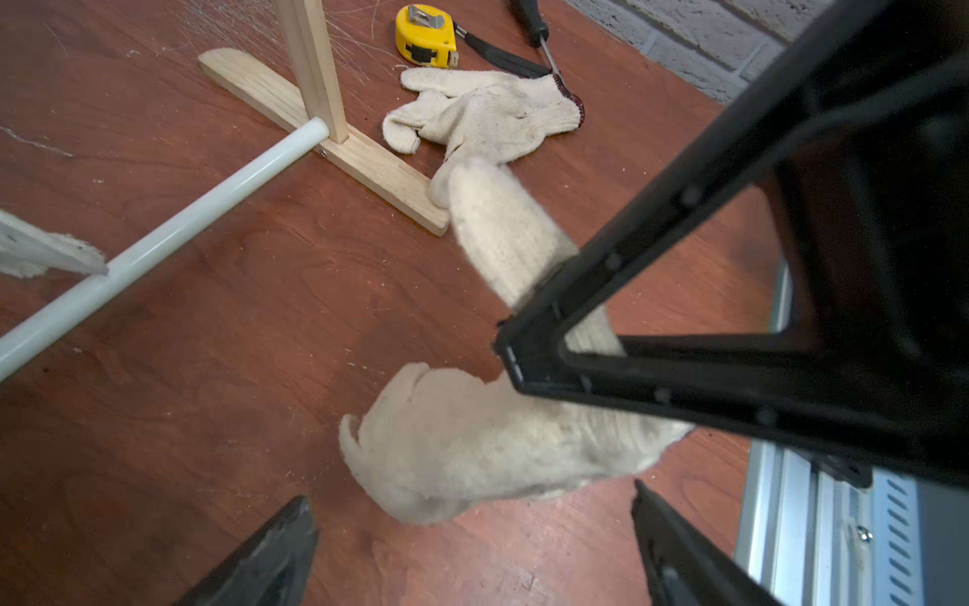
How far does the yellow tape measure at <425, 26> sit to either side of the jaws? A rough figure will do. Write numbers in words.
Left by forty-seven millimetres
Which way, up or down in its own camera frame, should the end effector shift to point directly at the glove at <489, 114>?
Up
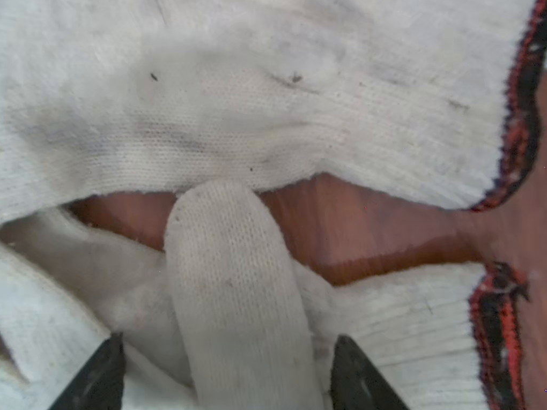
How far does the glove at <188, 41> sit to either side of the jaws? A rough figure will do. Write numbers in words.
Left by twelve millimetres
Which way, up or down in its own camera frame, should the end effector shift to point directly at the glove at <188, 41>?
Up
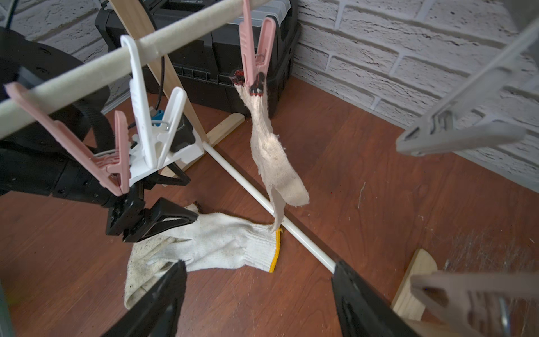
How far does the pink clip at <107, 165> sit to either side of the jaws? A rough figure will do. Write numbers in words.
Left by one hundred seventeen millimetres
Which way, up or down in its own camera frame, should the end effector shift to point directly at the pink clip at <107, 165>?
Up
